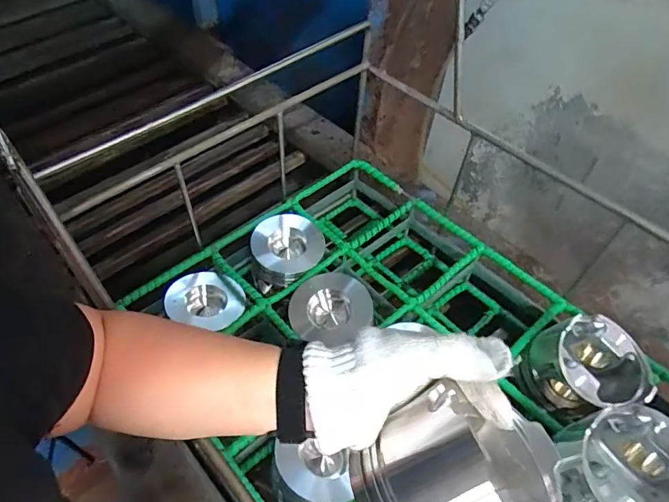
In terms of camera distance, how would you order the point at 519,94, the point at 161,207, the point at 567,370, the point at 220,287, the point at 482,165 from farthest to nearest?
the point at 482,165, the point at 519,94, the point at 161,207, the point at 220,287, the point at 567,370

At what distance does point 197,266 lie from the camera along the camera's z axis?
2.187 ft

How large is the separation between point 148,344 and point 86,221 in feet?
2.13

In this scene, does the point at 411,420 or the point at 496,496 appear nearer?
the point at 496,496

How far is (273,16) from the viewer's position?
3.683 ft

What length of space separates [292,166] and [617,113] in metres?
0.67

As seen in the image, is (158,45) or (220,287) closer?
(220,287)

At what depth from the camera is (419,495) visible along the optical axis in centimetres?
29.7

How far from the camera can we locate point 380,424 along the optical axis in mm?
307

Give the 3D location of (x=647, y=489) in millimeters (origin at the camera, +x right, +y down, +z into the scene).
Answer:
(301, 233, 452)

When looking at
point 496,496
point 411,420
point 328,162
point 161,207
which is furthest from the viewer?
point 328,162

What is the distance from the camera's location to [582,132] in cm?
106.4

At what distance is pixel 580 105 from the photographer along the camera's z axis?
1040 mm

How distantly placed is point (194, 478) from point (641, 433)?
1.558ft

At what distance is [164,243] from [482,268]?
0.57 meters

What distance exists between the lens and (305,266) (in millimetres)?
662

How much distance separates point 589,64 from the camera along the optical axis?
3.203 feet

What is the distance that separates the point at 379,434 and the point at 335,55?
2.878 ft

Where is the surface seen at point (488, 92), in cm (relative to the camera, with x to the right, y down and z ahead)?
(34.2, -35.6, 109.3)

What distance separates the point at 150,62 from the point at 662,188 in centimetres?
119.8

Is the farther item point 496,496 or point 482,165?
point 482,165

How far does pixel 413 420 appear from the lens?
11.92 inches

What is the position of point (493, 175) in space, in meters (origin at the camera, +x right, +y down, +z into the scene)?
(0.433, -0.204, 1.321)
